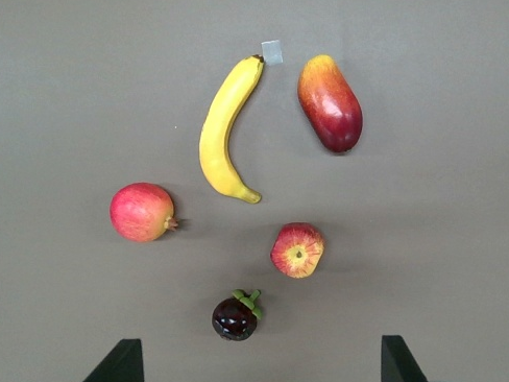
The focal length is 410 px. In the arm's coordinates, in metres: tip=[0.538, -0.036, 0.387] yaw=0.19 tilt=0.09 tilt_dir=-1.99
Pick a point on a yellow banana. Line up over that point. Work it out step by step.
Yellow banana: at (239, 85)
Where the gripper would land: (298, 191)
Gap right in the image ≈ -0.070 m
Gap up in the image ≈ 0.140 m
Image right, in the arm's axes = (cos(yaw), sin(yaw)) = (cos(0.19), sin(0.19)) = (0.982, 0.189)
Image up, in the arm's axes = (-sin(yaw), cos(yaw)) = (-0.189, 0.982)
Move = gap right * image right + gap up * image up = -0.070 * (0.982, 0.189) + 0.140 * (-0.189, 0.982) = (-0.095, 0.124) m
Target = tip + move = (0.538, -0.036) + (-0.095, 0.124) = (0.443, 0.088) m
Length of the move = sqrt((-0.095)^2 + 0.124^2) = 0.156 m
Lined up already (within 0.02 m)? 0.156 >= 0.02, so no
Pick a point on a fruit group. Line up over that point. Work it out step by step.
Fruit group: at (326, 99)
Where the gripper would land: (298, 191)
Gap right in the image ≈ 0.038 m
Gap up in the image ≈ 0.118 m
Image right, in the arm's axes = (cos(yaw), sin(yaw)) = (cos(0.19), sin(0.19)) = (0.982, 0.189)
Image up, in the arm's axes = (-sin(yaw), cos(yaw)) = (-0.189, 0.982)
Move = gap right * image right + gap up * image up = 0.038 * (0.982, 0.189) + 0.118 * (-0.189, 0.982) = (0.015, 0.123) m
Target = tip + move = (0.538, -0.036) + (0.015, 0.123) = (0.553, 0.087) m
Length of the move = sqrt(0.015^2 + 0.123^2) = 0.124 m
Lined up already (within 0.02 m)? 0.124 >= 0.02, so no
